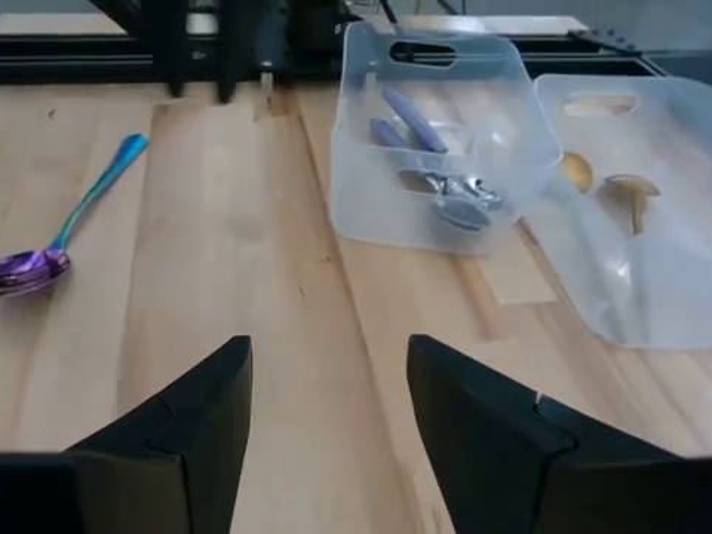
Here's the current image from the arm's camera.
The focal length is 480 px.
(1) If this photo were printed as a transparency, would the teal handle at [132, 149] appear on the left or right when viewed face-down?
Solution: right
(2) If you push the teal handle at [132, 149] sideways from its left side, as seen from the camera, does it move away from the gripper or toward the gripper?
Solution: toward the gripper
